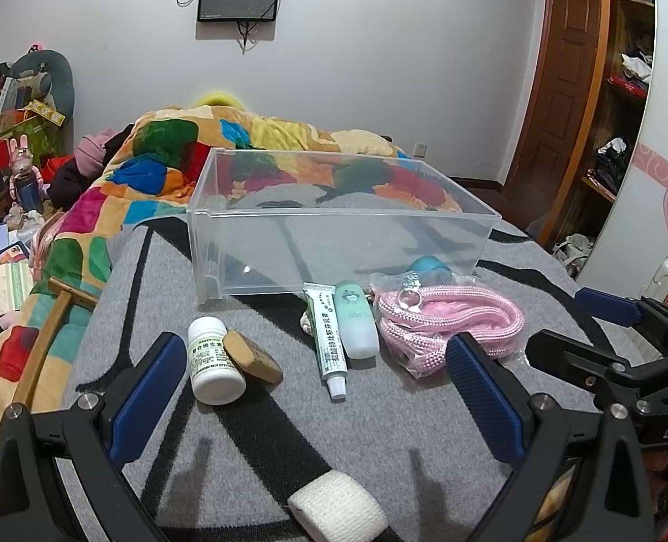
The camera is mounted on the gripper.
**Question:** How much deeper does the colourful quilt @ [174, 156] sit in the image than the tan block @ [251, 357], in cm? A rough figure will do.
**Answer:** 45 cm.

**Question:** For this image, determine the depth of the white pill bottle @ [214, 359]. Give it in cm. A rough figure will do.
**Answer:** 15 cm.

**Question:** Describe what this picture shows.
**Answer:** Two black grippers with blue pads reach toward a clear plastic bin and a few small household items on a cloth in a bedroom-like room.

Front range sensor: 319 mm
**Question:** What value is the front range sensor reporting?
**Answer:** 319 mm

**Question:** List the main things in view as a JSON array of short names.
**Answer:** ["clear plastic bin", "white bottle", "tan block", "white tube", "mint bottle", "pink rope in a plastic bag", "blue-green round object", "white fabric roll", "colourful patchwork blanket", "brown door", "robot grippers"]

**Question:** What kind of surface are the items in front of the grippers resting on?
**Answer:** They are on a grey cloth with bold black stripes.

